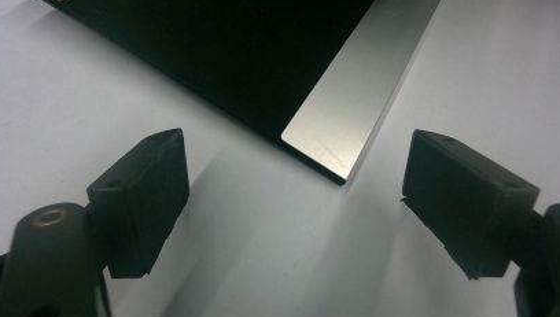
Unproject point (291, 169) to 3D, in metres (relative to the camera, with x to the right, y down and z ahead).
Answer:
(0.004, 0.004, 0.112)

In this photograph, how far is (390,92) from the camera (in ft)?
0.44

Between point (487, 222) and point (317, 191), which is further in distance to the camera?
point (317, 191)

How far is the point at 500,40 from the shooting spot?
0.16 m

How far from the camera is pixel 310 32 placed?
143 millimetres

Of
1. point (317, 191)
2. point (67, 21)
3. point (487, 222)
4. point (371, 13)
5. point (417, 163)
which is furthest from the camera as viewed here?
point (371, 13)

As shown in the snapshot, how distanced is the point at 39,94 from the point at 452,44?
7.47 inches

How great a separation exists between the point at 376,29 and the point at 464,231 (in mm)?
116

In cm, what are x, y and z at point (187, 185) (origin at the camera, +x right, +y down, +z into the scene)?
(-2.9, 0.8, 9.2)

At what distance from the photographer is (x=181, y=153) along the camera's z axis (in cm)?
8.6

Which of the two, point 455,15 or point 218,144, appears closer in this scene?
point 218,144

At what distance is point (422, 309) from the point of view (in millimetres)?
95

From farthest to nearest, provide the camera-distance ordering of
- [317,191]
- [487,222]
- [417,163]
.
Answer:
[317,191]
[417,163]
[487,222]

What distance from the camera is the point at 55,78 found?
11.9 centimetres

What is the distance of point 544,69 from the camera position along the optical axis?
0.15m

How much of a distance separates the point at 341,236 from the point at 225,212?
4.1 centimetres

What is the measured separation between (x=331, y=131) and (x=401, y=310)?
6.8 cm

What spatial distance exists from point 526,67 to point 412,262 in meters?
0.12

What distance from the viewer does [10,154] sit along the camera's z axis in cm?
10.3

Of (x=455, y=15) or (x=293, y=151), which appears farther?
(x=455, y=15)

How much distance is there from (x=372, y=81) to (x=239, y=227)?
0.09 metres

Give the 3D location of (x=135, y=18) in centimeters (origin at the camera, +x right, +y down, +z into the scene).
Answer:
(-6.5, -6.3, 13.3)

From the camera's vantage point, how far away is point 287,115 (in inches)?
4.72
